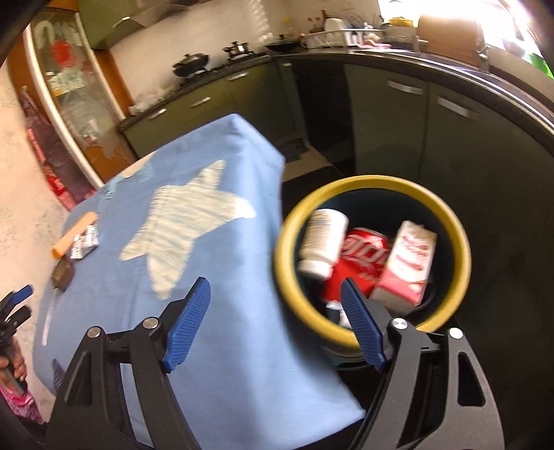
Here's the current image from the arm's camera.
Confirm or deny: the white bottle is wider than 4 cm.
=> Yep.
Order the pink carton and the red can by distance to the camera: which is closest?
=> pink carton
Need the white bottle's length. [centimetres] Number only.
=> 9.1
Range to the yellow-rimmed bin (centimetres)? Number only.
=> 19.7
